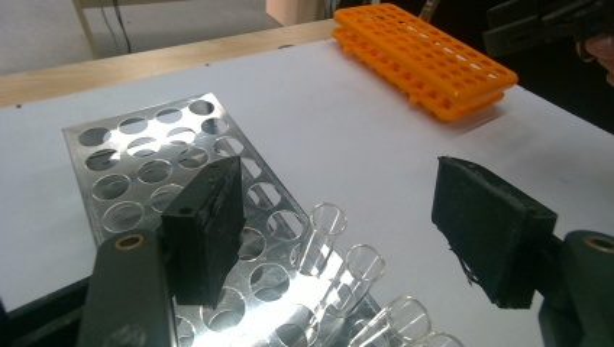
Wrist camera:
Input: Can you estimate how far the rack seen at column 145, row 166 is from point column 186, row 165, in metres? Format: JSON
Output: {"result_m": 0.023}
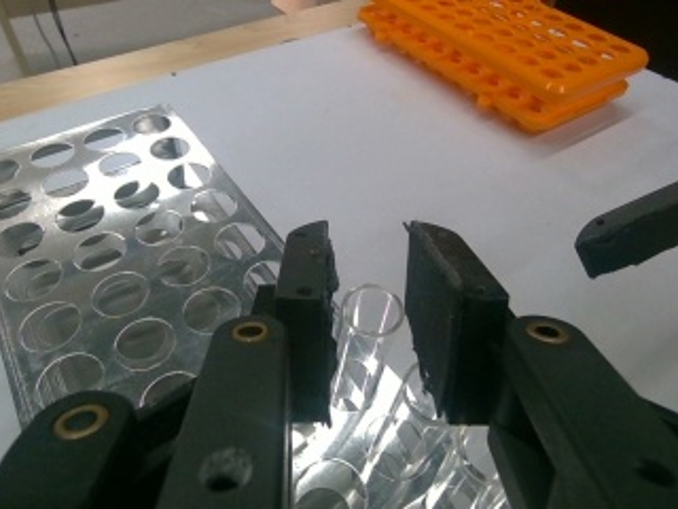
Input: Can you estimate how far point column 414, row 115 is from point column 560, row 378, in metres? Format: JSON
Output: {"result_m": 0.345}
